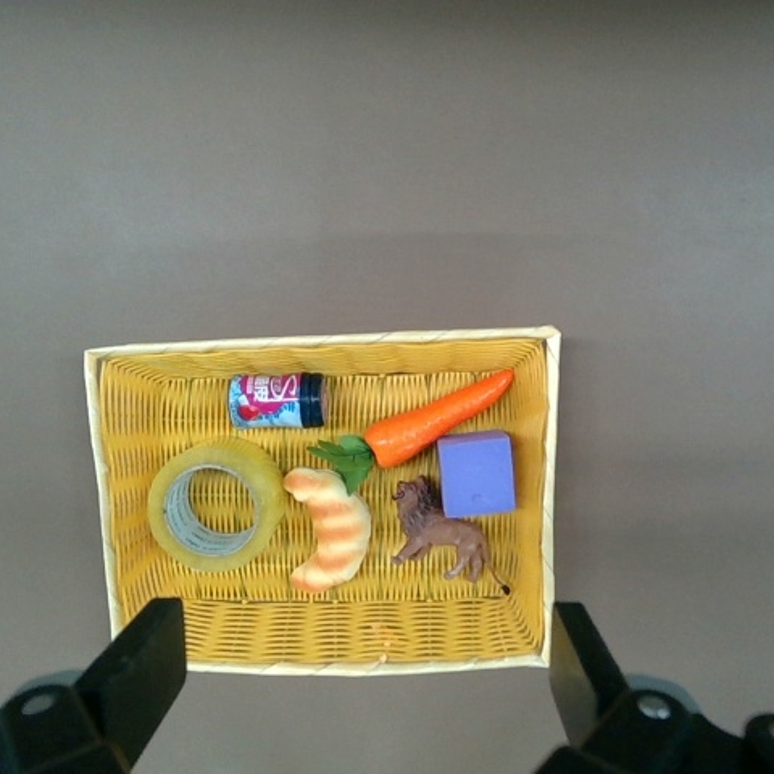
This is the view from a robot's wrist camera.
Find the tape in the camera frame (x right, y down, z forward) and report its coordinates in cm.
(-18.5, 14.1, 54.8)
